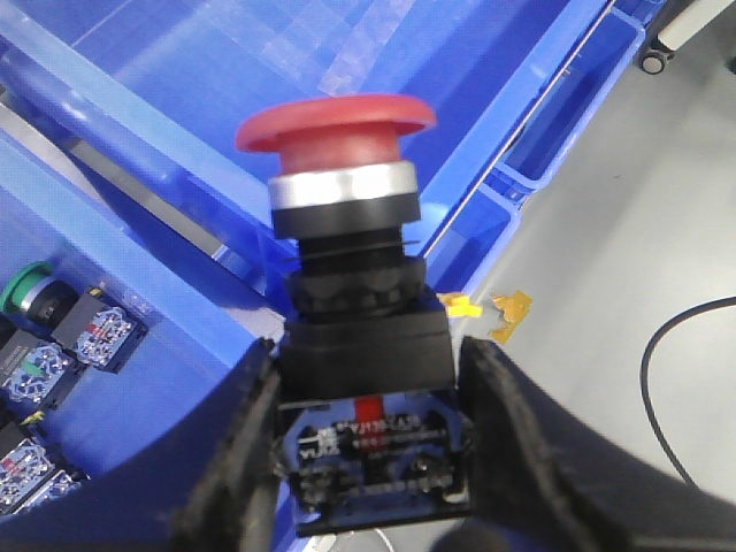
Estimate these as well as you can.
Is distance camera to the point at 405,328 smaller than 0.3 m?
yes

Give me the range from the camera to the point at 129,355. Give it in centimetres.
36.0 cm

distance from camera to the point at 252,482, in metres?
0.090 m

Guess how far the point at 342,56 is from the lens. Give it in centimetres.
48.2 cm

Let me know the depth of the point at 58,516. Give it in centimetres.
6.0 cm

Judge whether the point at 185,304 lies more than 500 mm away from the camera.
no

